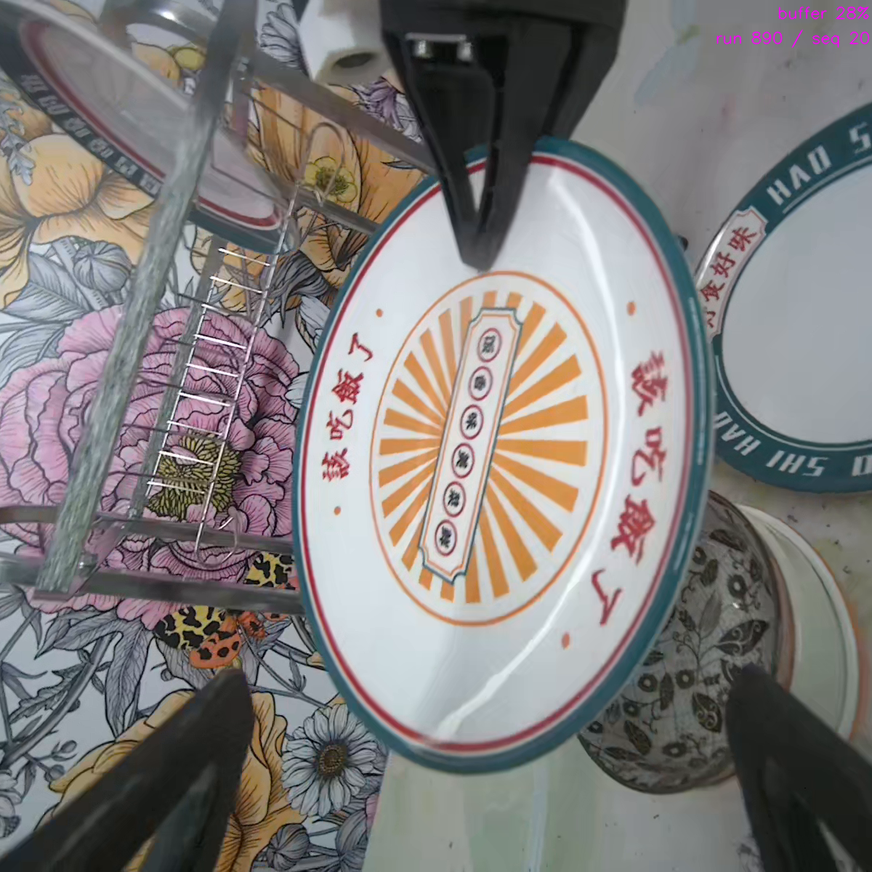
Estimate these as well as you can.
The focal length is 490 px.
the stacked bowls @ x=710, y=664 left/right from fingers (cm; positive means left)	-10.5
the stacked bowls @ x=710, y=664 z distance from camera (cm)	23.0
